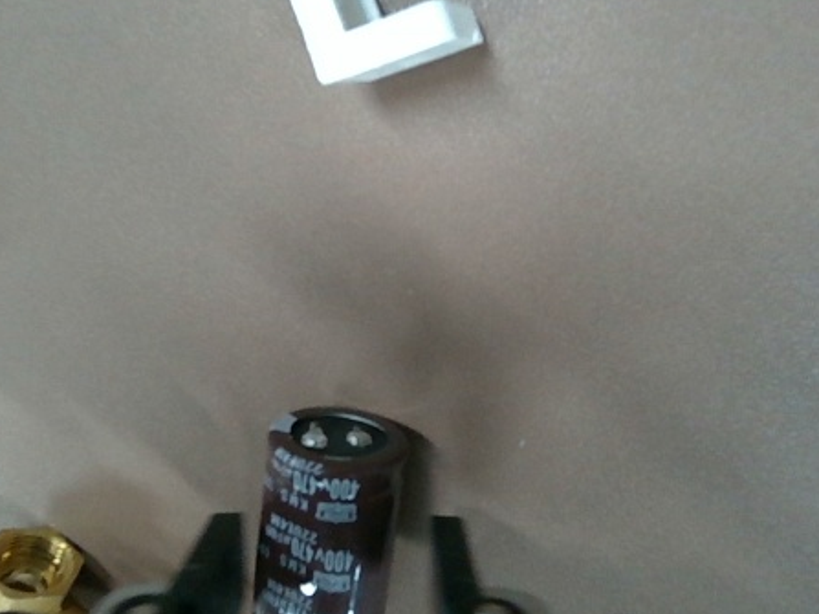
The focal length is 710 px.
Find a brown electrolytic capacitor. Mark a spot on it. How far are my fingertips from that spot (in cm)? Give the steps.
Where the fingertips would meet: pixel (333, 578), depth ≈ 16.4 cm
Brown electrolytic capacitor: pixel (328, 567), depth ≈ 14.6 cm
Ahead = object depth − fingertip depth = 14.6 − 16.4 = -1.8 cm
Right of the fingertips ≈ 0.0 cm
Down from the fingertips ≈ -0.9 cm
Total distance = √(ahead² + right² + down²) = √((-1.8)² + 0.0² + (-0.9)²) = 2.0 cm
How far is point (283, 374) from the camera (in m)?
0.168
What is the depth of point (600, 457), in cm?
15.5
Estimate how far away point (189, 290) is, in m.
0.169
